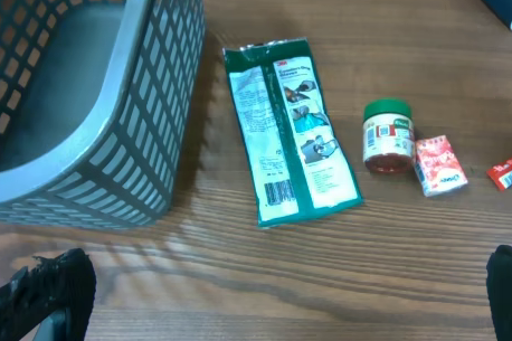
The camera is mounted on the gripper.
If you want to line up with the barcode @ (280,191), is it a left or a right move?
left
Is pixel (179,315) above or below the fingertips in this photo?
below
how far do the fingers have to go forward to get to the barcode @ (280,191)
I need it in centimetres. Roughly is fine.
32 centimetres
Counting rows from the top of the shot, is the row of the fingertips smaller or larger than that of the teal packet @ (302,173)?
larger
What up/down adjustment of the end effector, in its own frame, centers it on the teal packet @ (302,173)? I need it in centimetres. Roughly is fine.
18 centimetres down
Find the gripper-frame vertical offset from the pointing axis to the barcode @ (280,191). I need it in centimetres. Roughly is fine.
20 centimetres down
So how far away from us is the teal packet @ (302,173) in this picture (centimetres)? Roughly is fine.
49 centimetres
